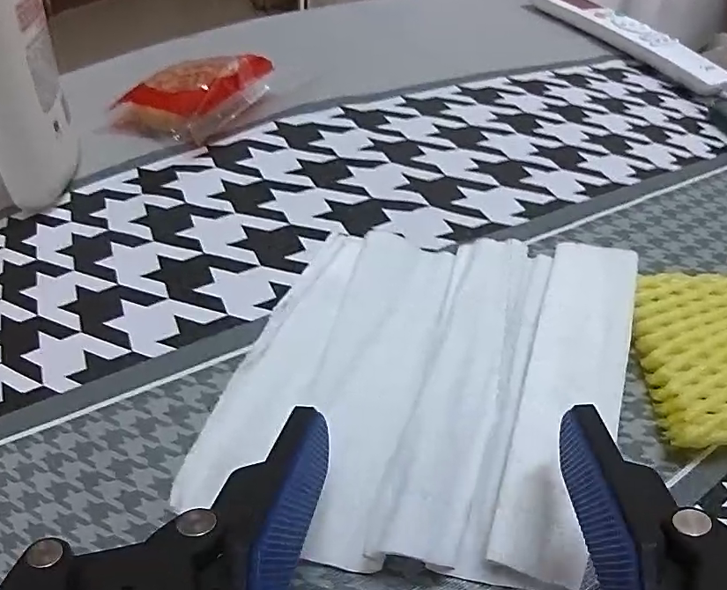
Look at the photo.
Along the viewing direction, how far away is pixel (x=437, y=36)? Use inches. Number only. 13.6
Quick one: pixel (x=396, y=463) or pixel (x=612, y=95), which is farther out from the camera? pixel (x=612, y=95)
Find the distance between pixel (x=612, y=95) and pixel (x=554, y=390). Use inches. Number only. 9.1
distance camera pixel (x=589, y=328)
Use inches. Number only. 6.3
Where along the depth axis is pixel (x=148, y=12), counting from the camera? Use inches. Number only. 102.2
